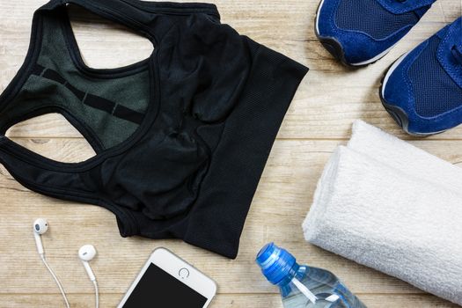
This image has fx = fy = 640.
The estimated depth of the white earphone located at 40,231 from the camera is 607 mm.
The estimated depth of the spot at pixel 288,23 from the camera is 633 mm.
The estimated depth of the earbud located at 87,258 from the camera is 605 mm.
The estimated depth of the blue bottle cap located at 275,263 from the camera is 544 mm.
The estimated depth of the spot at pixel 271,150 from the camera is 623 mm.
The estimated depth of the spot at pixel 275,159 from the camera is 623 mm.
